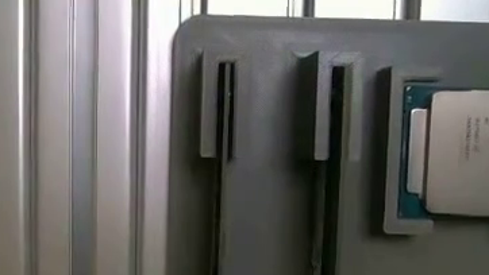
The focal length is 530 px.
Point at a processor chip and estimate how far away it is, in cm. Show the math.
Pixel: (482, 131)
Opposite edges: (478, 216), (486, 91)
Size in the image = √((486 - 478)² + (216 - 91)²) = 125 px
Actual size ≈ 4.2 cm
Depth = focal length · actual size / size in the image = 530 · 4.2 / 125 = 17.8 cm
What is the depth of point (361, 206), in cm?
19.3
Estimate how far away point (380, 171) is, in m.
0.192
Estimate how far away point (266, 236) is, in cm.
19.5
